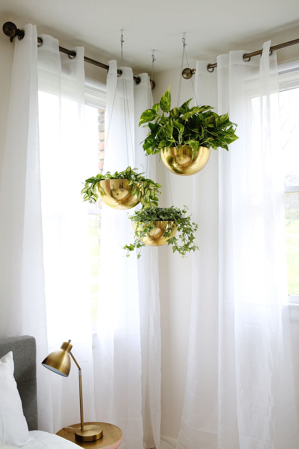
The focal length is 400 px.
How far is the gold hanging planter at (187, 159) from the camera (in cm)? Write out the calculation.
Edge pixels: (160, 156), (209, 156)
Physical span ~ 20.6 cm
Span in pixels = 209 - 160 = 49 px
Depth = focal length * physical span / span in pixels = 400 * 20.6 / 49 = 168.2 cm
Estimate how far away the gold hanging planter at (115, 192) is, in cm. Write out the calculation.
Edge pixels: (98, 194), (136, 194)
Physical span ~ 18.1 cm
Span in pixels = 136 - 98 = 38 px
Depth = focal length * physical span / span in pixels = 400 * 18.1 / 38 = 190.5 cm
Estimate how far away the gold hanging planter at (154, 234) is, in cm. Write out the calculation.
Edge pixels: (133, 231), (176, 228)
Physical span ~ 24.3 cm
Span in pixels = sqrt((176 - 133)**2 + (231 - 228)**2) = 43 px
Depth = focal length * physical span / span in pixels = 400 * 24.3 / 43 = 226.0 cm
